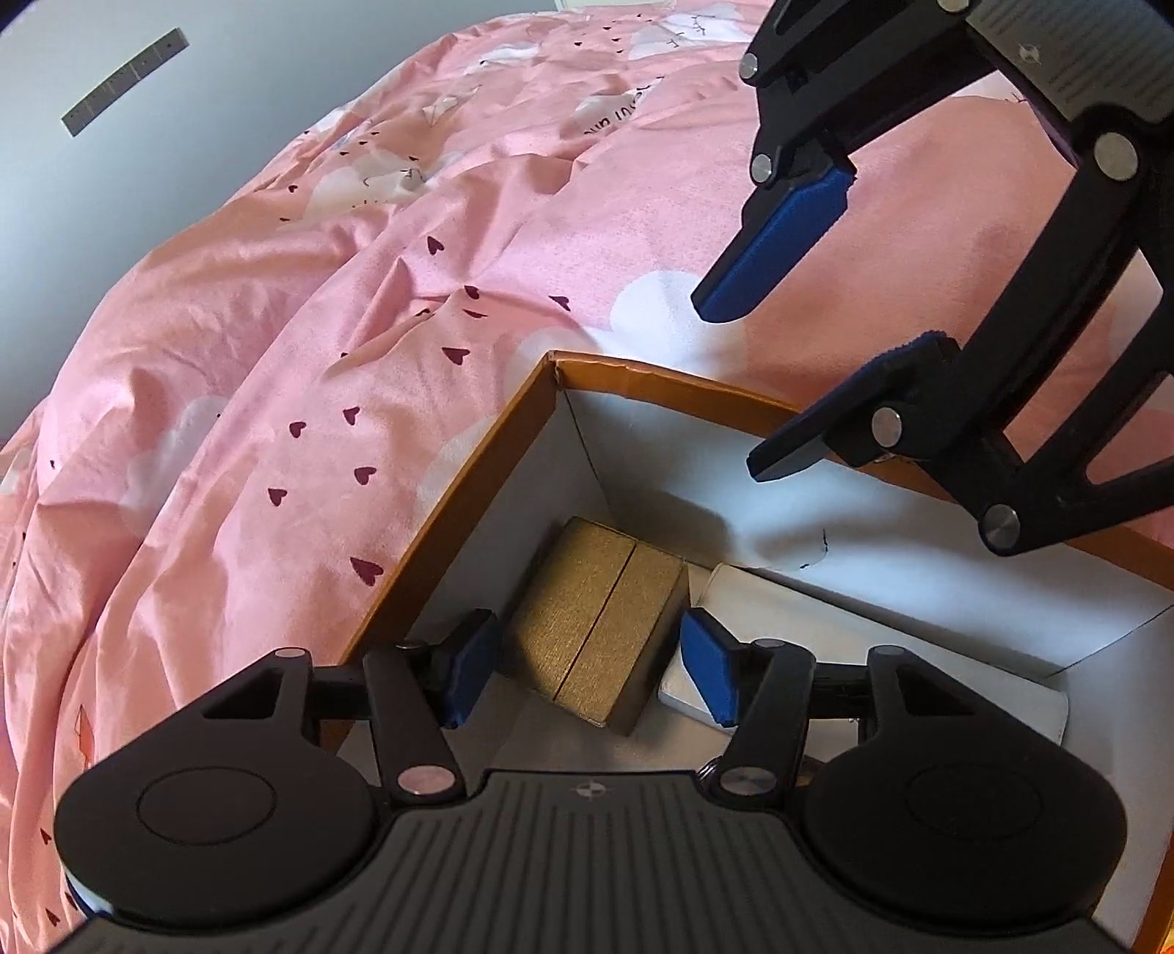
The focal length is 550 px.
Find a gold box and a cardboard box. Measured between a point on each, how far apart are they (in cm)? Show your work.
Gold box: at (593, 627), depth ≈ 14.9 cm
Cardboard box: at (625, 445), depth ≈ 16.3 cm
Offset in the image plane ≈ 5.2 cm
Depth offset = 16.3 − 14.9 = 1.4 cm
Distance = √(offset in the image plane² + depth offset²) = √(5.2² + 1.4²) = 5.4 cm
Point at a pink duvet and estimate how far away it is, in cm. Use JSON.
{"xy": [246, 435], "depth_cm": 33.3}
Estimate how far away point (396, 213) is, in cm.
40.7
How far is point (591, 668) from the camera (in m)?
0.144
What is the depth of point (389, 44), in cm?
128.5
